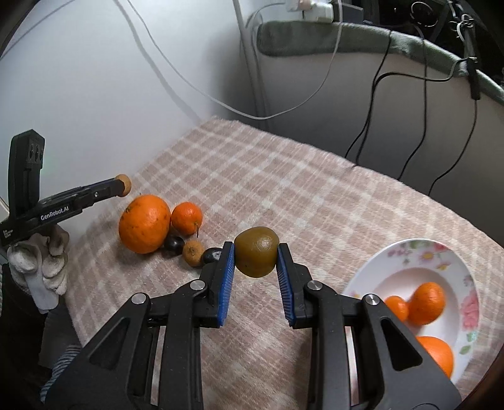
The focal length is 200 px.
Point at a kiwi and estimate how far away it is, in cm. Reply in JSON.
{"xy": [257, 251], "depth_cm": 11.1}
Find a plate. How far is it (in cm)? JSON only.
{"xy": [372, 274], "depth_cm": 13.1}
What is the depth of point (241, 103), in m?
0.472
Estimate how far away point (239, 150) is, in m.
0.311
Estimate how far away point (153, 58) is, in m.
0.251
